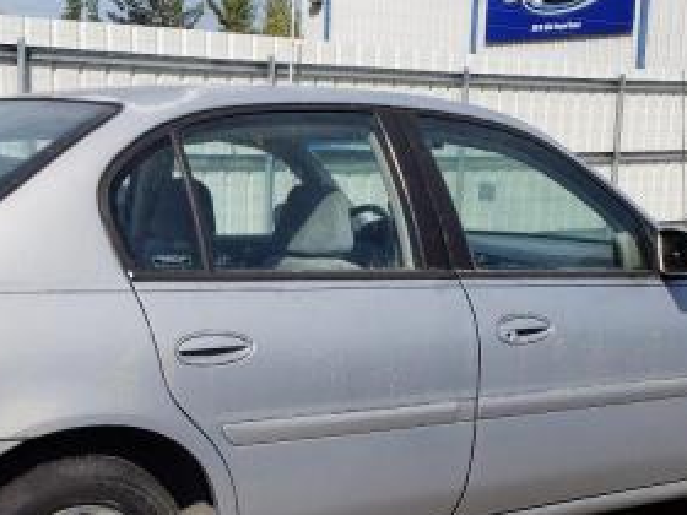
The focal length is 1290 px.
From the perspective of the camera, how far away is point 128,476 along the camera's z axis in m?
3.09

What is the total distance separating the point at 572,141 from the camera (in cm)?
1832

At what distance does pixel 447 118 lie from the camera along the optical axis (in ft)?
13.5

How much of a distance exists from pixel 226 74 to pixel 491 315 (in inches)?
432

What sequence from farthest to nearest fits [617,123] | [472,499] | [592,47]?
1. [592,47]
2. [617,123]
3. [472,499]

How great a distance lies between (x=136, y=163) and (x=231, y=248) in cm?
35

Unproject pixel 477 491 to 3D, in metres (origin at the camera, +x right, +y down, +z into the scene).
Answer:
(0.40, 0.70, 3.90)

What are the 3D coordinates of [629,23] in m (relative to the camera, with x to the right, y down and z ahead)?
(6.37, -5.24, 31.08)

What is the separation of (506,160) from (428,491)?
1.14m

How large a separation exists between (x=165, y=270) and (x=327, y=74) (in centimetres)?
1220

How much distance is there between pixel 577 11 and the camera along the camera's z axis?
32.2 metres

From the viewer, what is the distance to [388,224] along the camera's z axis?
3844mm

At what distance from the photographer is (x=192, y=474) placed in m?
3.28

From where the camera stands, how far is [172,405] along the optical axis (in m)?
3.12

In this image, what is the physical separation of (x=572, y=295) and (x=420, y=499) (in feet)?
2.76

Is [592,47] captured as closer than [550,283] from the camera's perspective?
No

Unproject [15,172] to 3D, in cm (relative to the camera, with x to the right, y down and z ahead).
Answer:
(-81, -21, 318)

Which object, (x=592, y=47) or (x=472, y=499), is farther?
(x=592, y=47)

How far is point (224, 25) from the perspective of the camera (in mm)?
40270

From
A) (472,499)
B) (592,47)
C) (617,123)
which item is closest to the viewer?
(472,499)

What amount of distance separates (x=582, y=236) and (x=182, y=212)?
153 cm

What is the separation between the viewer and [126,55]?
13308 millimetres
